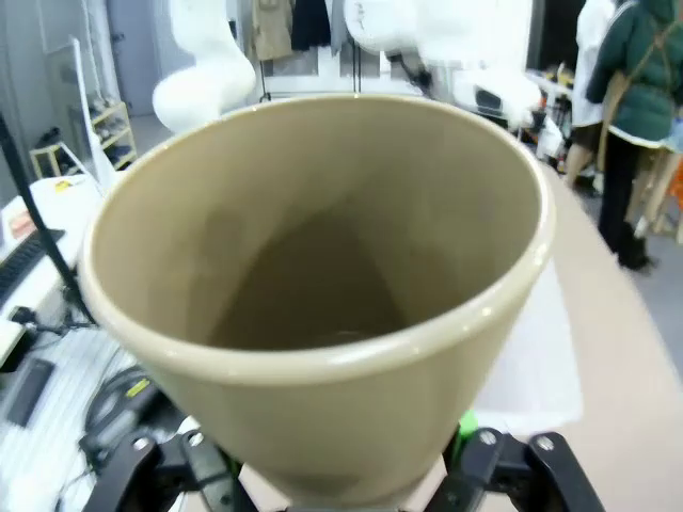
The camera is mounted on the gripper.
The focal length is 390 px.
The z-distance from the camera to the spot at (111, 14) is 331 cm.
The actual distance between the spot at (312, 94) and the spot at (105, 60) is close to 258 cm.
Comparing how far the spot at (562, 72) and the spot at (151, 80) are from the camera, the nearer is the spot at (562, 72).
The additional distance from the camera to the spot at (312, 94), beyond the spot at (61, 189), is 274 cm.
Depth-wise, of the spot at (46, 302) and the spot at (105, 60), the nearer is the spot at (46, 302).
